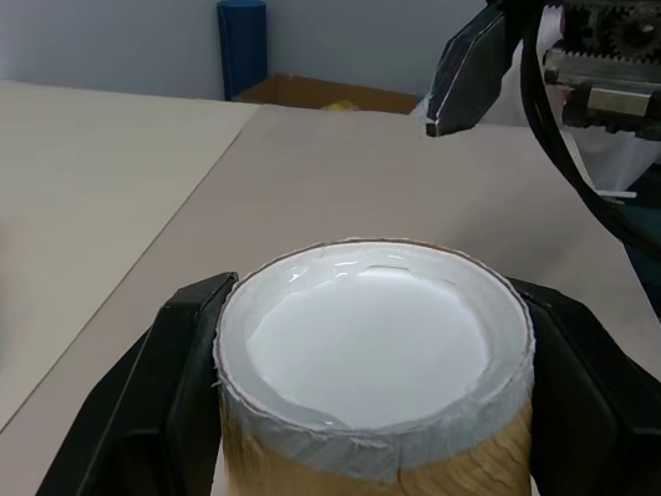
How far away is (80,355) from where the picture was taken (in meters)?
0.305

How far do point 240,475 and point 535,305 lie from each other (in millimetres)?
53

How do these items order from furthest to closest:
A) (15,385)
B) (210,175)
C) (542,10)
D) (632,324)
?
(210,175), (632,324), (15,385), (542,10)

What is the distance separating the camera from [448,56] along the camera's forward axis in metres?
0.141

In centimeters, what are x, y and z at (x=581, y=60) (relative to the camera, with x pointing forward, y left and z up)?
(17.0, -8.6, 6.4)

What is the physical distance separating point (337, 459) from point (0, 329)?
344 millimetres

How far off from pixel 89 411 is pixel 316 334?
0.035 meters

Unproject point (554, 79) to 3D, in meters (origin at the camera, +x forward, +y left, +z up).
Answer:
(0.178, -0.080, 0.060)

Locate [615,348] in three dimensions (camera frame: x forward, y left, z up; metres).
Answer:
(0.069, -0.040, -0.014)

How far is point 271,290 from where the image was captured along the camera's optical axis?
0.285 feet

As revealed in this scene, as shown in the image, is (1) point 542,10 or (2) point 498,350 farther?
(1) point 542,10

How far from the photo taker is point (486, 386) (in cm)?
6.6

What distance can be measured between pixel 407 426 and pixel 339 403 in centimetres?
1.0

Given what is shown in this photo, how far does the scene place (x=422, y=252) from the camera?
93 millimetres

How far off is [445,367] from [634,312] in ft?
1.114

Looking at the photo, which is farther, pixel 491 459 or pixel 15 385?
pixel 15 385

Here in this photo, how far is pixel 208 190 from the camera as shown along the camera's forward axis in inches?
18.80

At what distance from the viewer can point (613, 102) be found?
0.545 ft

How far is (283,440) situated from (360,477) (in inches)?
0.42

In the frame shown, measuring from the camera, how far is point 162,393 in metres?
0.063

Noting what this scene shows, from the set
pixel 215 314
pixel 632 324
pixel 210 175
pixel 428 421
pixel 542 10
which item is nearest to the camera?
pixel 428 421

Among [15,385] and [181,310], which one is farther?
[15,385]

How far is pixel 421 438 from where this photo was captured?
60 millimetres
